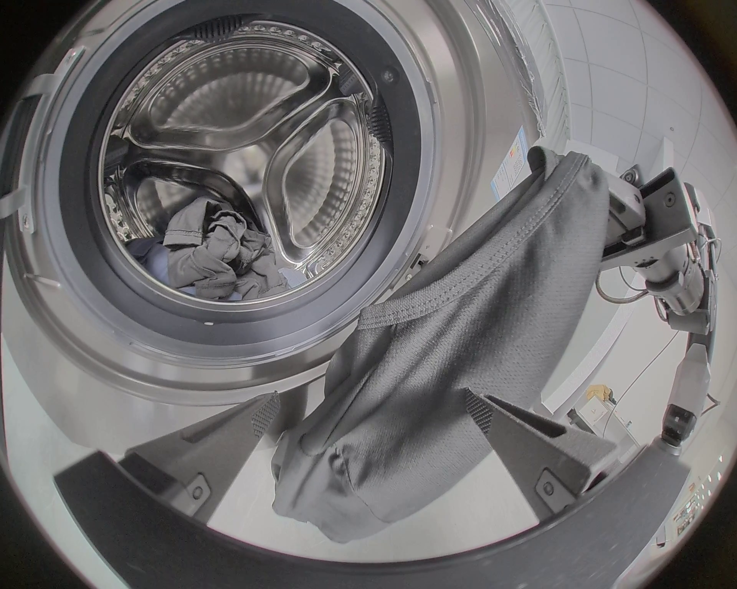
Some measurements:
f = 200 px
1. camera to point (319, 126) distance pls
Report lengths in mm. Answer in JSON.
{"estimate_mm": 319}
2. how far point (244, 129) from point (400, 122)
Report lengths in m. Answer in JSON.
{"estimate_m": 0.287}
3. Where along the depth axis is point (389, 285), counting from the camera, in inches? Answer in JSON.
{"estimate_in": 9.0}
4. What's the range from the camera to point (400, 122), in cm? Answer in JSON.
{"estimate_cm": 14.3}
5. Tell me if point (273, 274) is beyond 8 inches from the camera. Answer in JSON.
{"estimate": true}
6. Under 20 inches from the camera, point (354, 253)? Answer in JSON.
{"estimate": true}
